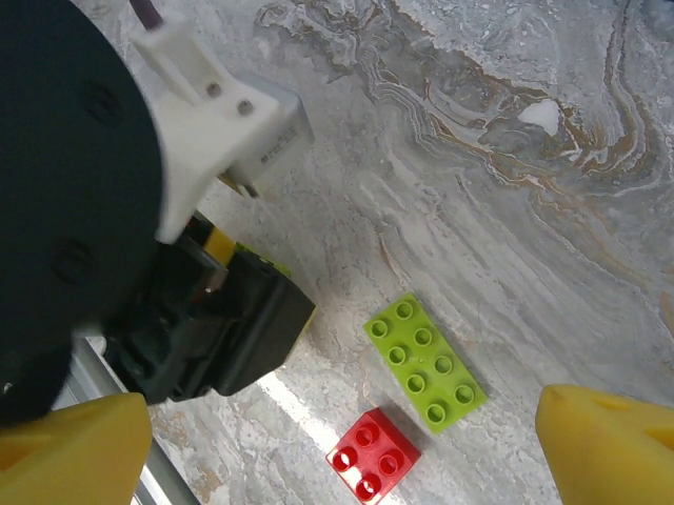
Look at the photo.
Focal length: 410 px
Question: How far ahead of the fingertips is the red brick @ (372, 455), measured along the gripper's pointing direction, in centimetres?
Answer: 6.5 cm in the pointing direction.

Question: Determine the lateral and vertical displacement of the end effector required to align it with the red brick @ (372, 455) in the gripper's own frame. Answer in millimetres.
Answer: You'd move 15 mm to the right and 97 mm down.

